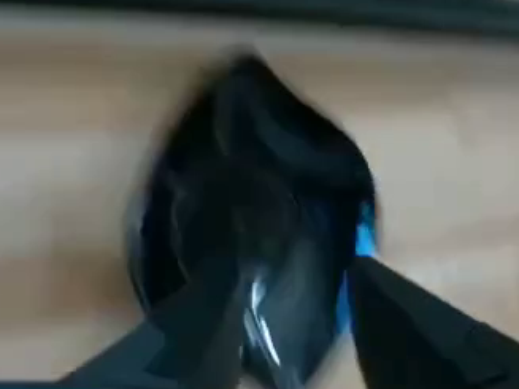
- How far ahead of the fingertips, along the approach axis, is the glossy black bowl-shaped mini plate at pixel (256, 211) in meters? Digits only.
= 0.037
- Say the move that gets the fingers lined up with the glossy black bowl-shaped mini plate. In meters, please. Digits only. Use signs: + is right and down.
= -0.010, -0.001
